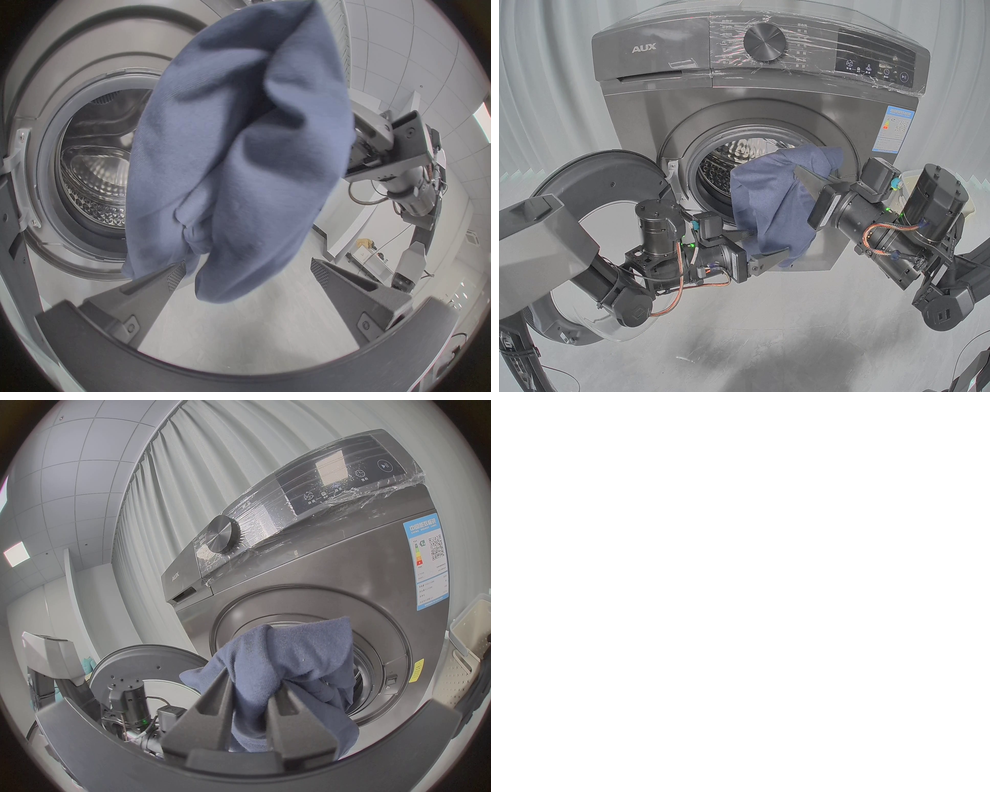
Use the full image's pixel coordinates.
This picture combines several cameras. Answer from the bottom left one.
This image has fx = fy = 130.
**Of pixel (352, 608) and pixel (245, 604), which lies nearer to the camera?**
Pixel (352, 608)

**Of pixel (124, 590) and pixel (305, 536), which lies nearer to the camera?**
Pixel (305, 536)

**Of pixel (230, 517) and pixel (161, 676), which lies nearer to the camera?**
Pixel (230, 517)

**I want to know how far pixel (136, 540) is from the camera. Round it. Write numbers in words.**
One hundred forty-four centimetres

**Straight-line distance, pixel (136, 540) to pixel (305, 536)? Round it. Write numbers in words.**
Two hundred eighteen centimetres

